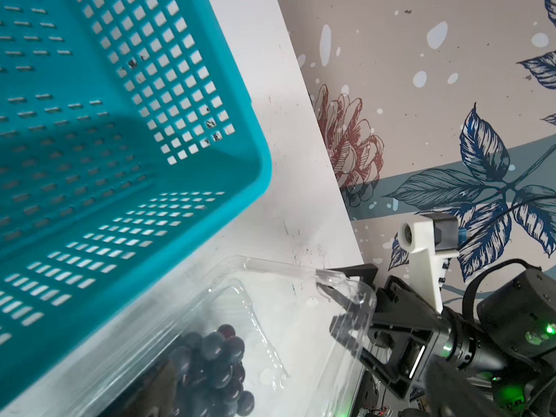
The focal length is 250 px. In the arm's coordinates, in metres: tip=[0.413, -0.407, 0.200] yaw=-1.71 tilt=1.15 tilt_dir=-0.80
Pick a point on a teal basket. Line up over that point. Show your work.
Teal basket: at (104, 155)
Where the gripper would land: (108, 341)
Offset right in the image ≈ -0.035 m
Offset up in the image ≈ 0.133 m
Image right, in the arm's axes = (cos(yaw), sin(yaw)) = (cos(-1.71), sin(-1.71)) = (-0.139, -0.990)
Image up, in the arm's axes = (-sin(yaw), cos(yaw)) = (0.990, -0.139)
Move = offset right · image right + offset up · image up = -0.035 · (-0.139, -0.990) + 0.133 · (0.990, -0.139) = (0.137, 0.016) m
Goal = tip + move = (0.413, -0.407) + (0.137, 0.016) = (0.550, -0.391) m
Length of the move = √(0.137² + 0.016²) = 0.138 m
Lined up to begin with (within 0.02 m)? 0.138 ≥ 0.02, so no
